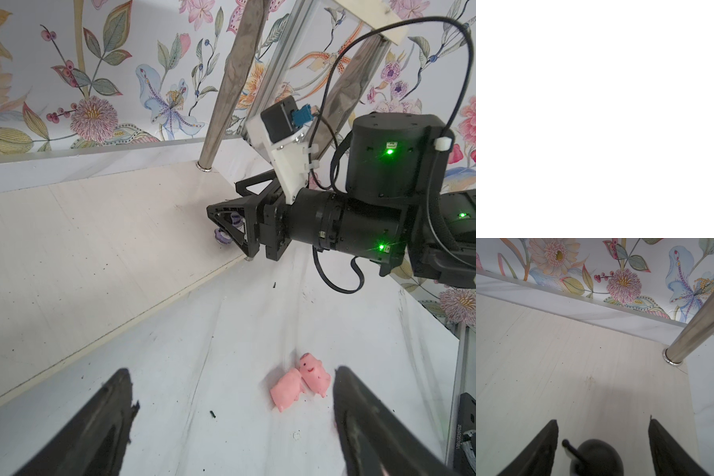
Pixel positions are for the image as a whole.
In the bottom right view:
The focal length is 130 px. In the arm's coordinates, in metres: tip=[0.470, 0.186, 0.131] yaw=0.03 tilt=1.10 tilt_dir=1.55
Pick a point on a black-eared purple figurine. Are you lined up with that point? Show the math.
Black-eared purple figurine: pixel (598, 456)
Going straight down, the gripper lands at: (595, 434)
Offset right in the image ≈ -0.001 m
Offset up in the image ≈ -0.016 m
Image right, in the arm's axes = (cos(yaw), sin(yaw)) = (cos(0.03), sin(0.03)) = (1.000, 0.030)
Image up, in the arm's axes = (-sin(yaw), cos(yaw)) = (-0.030, 1.000)
Move = offset right · image right + offset up · image up = -0.001 · (1.000, 0.030) + (-0.016) · (-0.030, 1.000) = (-0.001, -0.016) m
New position = tip + move = (0.470, 0.186) + (-0.001, -0.016) = (0.469, 0.170) m
Length of the move = √((-0.001)² + (-0.016)²) = 0.016 m
Lined up (within 0.02 m)? 0.016 < 0.02, so yes
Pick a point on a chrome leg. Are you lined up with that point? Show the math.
Chrome leg: pixel (705, 320)
Going straight down, the gripper lands at: (595, 434)
Offset right in the image ≈ 0.111 m
Offset up in the image ≈ 0.092 m
Image right, in the arm's axes = (cos(yaw), sin(yaw)) = (cos(0.03), sin(0.03)) = (1.000, 0.030)
Image up, in the arm's axes = (-sin(yaw), cos(yaw)) = (-0.030, 1.000)
Move = offset right · image right + offset up · image up = 0.111 · (1.000, 0.030) + 0.092 · (-0.030, 1.000) = (0.108, 0.095) m
New position = tip + move = (0.470, 0.186) + (0.108, 0.095) = (0.578, 0.281) m
Length of the move = √(0.108² + 0.095²) = 0.144 m
Lined up (within 0.02 m)? 0.144 ≥ 0.02, so no
